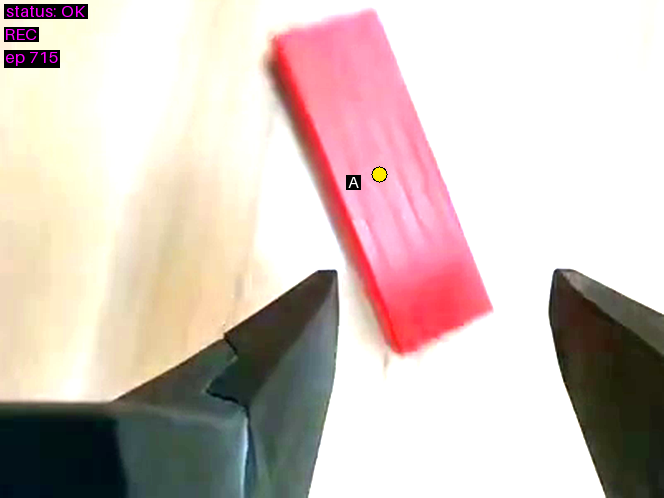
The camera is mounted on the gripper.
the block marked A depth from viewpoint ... 14 cm
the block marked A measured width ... 3 cm
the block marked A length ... 9 cm
